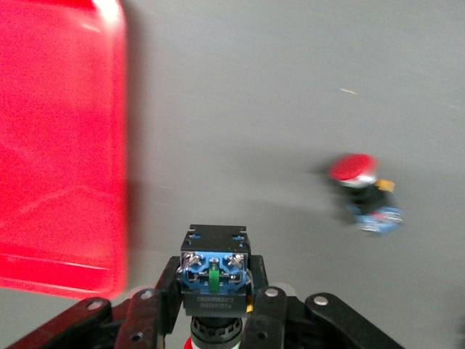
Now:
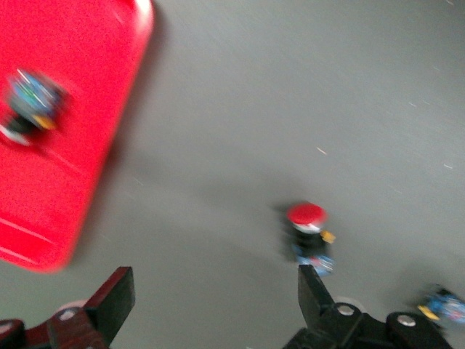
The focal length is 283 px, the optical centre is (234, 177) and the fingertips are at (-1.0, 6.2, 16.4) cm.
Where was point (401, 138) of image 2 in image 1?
[441, 42]
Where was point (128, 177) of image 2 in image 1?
[153, 186]
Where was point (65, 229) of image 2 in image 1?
[112, 254]
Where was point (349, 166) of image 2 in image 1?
[386, 98]
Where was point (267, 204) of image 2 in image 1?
[303, 169]
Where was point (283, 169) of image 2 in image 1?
[310, 125]
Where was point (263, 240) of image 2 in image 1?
[311, 209]
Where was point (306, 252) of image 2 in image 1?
[365, 209]
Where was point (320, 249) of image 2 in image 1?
[380, 200]
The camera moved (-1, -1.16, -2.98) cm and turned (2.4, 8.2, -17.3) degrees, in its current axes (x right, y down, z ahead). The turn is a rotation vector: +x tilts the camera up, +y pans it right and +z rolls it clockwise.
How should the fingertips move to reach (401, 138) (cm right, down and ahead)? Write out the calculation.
Same point in image 1: (441, 42)
Lens distortion: small
Without the rotation = (441, 42) rotated by (-2.4, -8.2, 17.3) degrees = (407, 122)
Disparity in y = 122 - 138 = -16 px
Pixels from centre = 122 - 177 = -55 px
Depth = (focal length × move down - pixels from centre × move ahead) / disparity = (283 × (-1.16) - (-55) × (-2.98)) / (-16) = (-328.28 - 163.9) / (-16) = -492.18 / (-16) = 30.8 cm
Right of the camera ≈ 18.4 cm
Down from the camera ≈ -4.3 cm
Offset = (right, down, depth) - fingertips = (18.4, -4.3, 30.8) - (-1.0, 6.2, 16.4) = (19.4, -10.5, 14.4) cm
Between the fingers? no
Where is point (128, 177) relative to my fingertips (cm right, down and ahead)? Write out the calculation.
Same point in image 1: (153, 186)
Lens distortion: small
Without the rotation = (153, 186) rotated by (-2.4, -8.2, 17.3) degrees = (107, 166)
Disparity in x = 107 - 128 = -21 px
Pixels from centre = 107 - 234 = -127 px
Depth = (focal length × move right - pixels from centre × move ahead) / disparity = (283 × (-1) - (-127) × (-2.98)) / (-21) = (-283 - 378.46) / (-21) = -661.46 / (-21) = 31.5 cm
Right of the camera = (x - centre x) × depth / focal length = (128 - 234) × 31.5 / 283 = -11.8 cm
Down from the camera = (y - centre y) × depth / focal length = (177 - 177) × 31.5 / 283 = 0.0 cm
Offset = (right, down, depth) - fingertips = (-11.8, 0.0, 31.5) - (-1.0, 6.2, 16.4) = (-10.8, -6.2, 15.1) cm
Between the fingers? no
